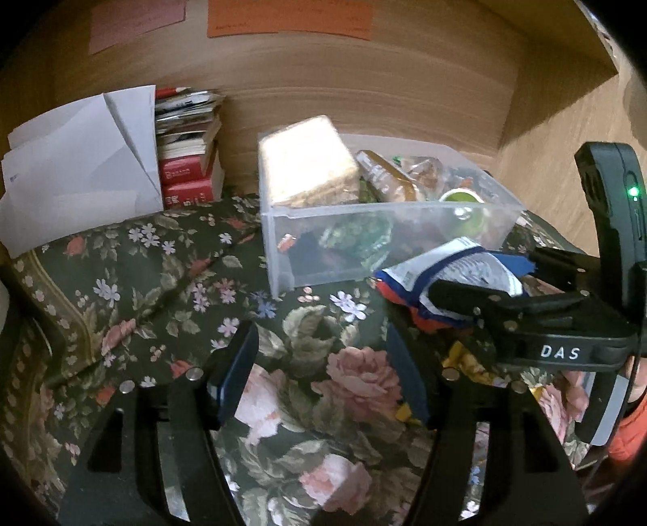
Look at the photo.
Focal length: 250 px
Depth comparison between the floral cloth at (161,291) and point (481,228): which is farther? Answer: Point (481,228), by depth.
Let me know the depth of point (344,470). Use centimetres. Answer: About 9.3 centimetres from the camera.
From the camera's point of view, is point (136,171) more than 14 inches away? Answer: no
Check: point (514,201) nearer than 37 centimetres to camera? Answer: yes
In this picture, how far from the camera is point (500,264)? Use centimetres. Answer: I'd estimate 13.6 centimetres.
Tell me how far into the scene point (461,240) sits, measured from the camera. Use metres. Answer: The depth is 0.165 metres.
